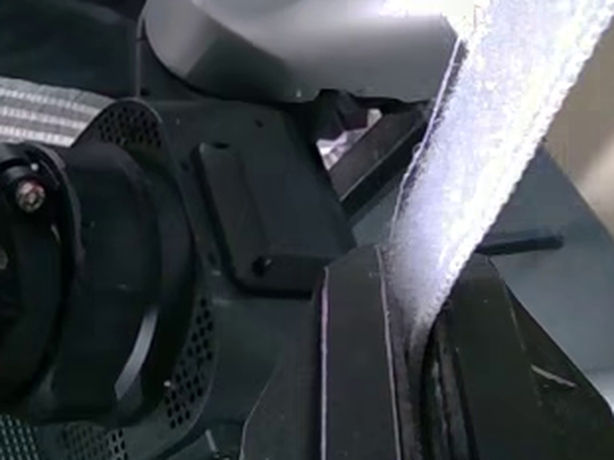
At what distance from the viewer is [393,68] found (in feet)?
1.04

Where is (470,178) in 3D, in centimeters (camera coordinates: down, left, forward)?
(-0.5, -1.6, 7.3)

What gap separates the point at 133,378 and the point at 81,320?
0.75 inches

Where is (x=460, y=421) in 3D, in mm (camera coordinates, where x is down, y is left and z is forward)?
(17, -13, 67)

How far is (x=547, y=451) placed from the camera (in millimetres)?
63

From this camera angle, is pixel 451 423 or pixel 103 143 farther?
pixel 103 143

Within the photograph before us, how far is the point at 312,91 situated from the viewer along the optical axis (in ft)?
1.02

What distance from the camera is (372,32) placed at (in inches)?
12.07

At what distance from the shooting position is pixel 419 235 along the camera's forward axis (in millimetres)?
81

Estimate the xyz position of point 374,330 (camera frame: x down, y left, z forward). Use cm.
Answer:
(1.0, -0.7, 7.5)

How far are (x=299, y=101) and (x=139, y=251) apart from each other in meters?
0.14

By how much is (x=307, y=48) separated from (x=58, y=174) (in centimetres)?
14.3

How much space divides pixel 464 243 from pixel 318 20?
0.24 metres

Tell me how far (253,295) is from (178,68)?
0.477 ft

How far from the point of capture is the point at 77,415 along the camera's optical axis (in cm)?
18.1

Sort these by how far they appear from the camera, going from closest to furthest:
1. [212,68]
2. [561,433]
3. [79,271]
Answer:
[561,433], [79,271], [212,68]

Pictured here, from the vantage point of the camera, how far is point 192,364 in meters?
0.18

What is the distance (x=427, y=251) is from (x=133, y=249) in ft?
0.39

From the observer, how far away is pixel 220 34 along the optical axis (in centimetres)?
29.5

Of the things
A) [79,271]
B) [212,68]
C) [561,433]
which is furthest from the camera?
[212,68]

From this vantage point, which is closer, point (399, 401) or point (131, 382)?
point (399, 401)

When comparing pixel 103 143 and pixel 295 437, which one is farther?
pixel 103 143

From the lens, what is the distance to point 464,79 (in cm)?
8.0
